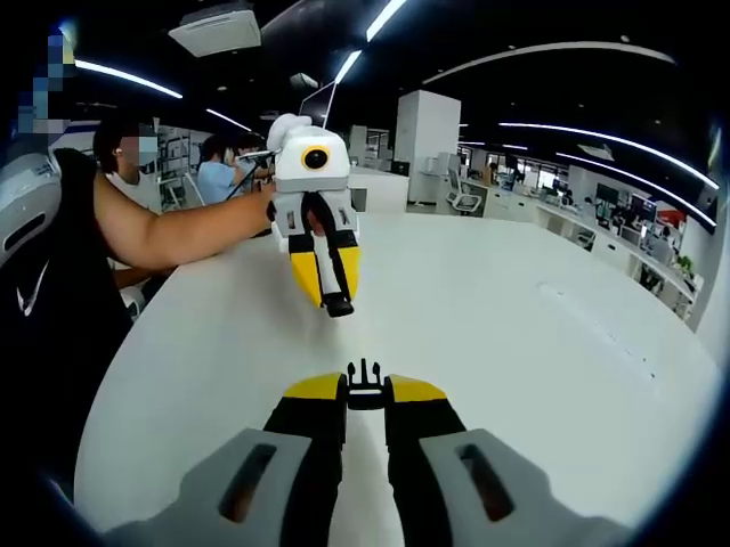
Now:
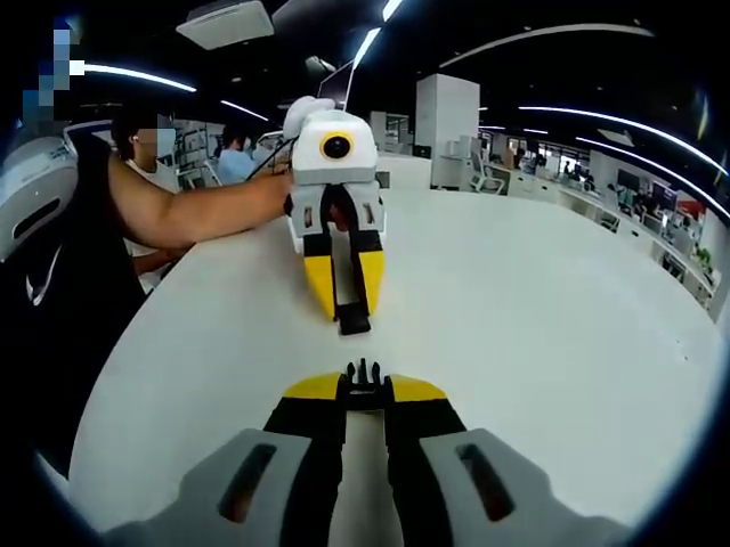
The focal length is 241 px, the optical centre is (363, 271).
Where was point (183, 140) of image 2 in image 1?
[165, 147]
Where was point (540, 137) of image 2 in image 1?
[519, 153]
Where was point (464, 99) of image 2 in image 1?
[445, 116]
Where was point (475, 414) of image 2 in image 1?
hidden
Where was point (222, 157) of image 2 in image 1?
[203, 170]
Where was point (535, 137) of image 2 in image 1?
[514, 153]
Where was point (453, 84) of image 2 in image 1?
[434, 101]
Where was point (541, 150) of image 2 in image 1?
[519, 166]
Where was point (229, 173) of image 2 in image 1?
[209, 185]
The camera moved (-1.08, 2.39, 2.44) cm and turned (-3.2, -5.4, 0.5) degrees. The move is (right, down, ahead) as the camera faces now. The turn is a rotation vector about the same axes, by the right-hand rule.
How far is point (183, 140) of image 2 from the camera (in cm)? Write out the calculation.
Same point in image 1: (165, 147)
Lens distortion: too large to triangulate
Depth ~ 359.2 cm
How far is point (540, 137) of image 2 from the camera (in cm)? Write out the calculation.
Same point in image 1: (519, 153)
Lens distortion: too large to triangulate
Depth ~ 370.8 cm
